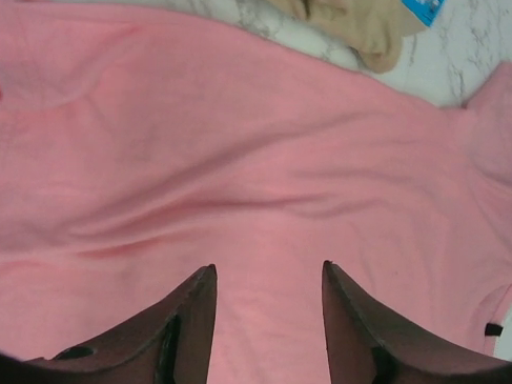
How far to the side of the end effector does the pink cloth at pixel column 136, row 147 lie?
left 95 mm

What forward distance along the approach axis separates the fingertips from the pink cloth at pixel column 136, row 147?
about 148 mm

